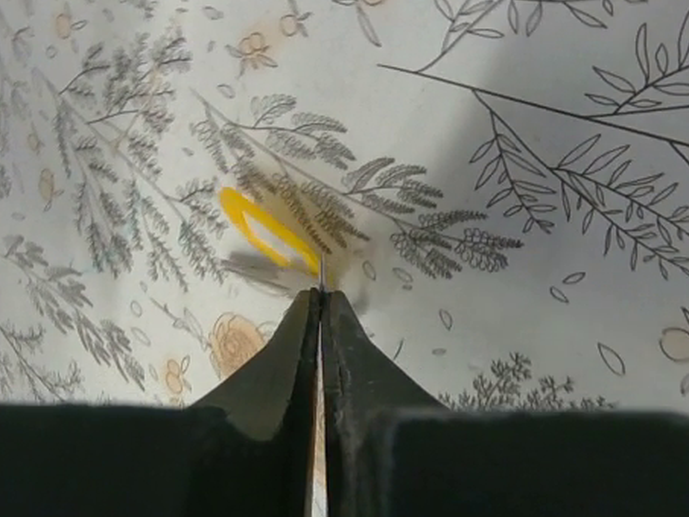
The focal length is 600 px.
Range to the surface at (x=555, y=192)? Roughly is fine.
133 mm

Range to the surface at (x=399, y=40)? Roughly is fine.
144 mm

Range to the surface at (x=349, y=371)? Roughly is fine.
95 mm

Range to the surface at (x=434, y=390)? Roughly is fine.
164 mm

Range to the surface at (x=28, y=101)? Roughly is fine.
239 mm

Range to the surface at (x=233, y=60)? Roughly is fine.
175 mm

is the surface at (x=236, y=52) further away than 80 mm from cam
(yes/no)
Yes

